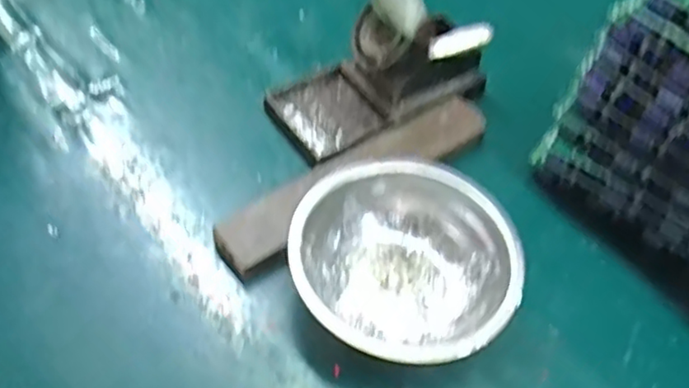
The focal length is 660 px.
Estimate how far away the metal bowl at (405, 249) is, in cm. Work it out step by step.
Opposite edges: (288, 261), (525, 263)
Actual size ≈ 13.8 cm
Apparent size = √((525 − 288)² + (263 − 261)²) = 237 px
Depth = focal length × actual size / apparent size = 660 × 13.8 / 237 = 38.4 cm
